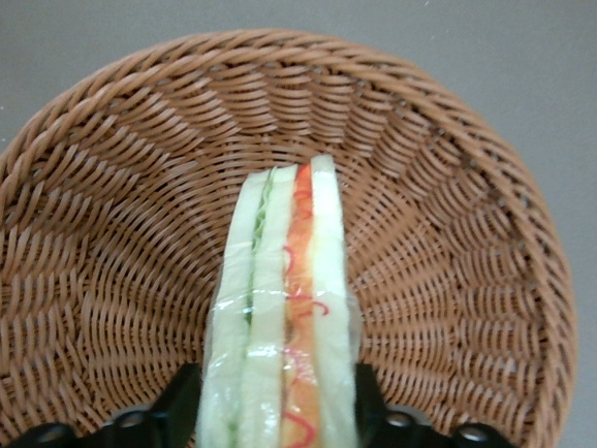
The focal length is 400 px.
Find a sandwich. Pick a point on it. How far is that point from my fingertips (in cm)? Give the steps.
Where the fingertips would meet: pixel (279, 381), depth ~ 16.3 cm
Sandwich: pixel (282, 321), depth ~ 13.8 cm
Ahead = object depth - fingertip depth = 13.8 - 16.3 = -2.5 cm
Right of the fingertips ~ 0.3 cm
Down from the fingertips ~ -2.9 cm
Distance = sqrt(ahead**2 + right**2 + down**2) = sqrt((-2.5)**2 + 0.3**2 + (-2.9)**2) = 3.8 cm
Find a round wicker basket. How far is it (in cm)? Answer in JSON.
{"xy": [463, 238], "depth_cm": 21.4}
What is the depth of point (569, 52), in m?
0.234
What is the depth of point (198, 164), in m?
0.217
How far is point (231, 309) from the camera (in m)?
0.145
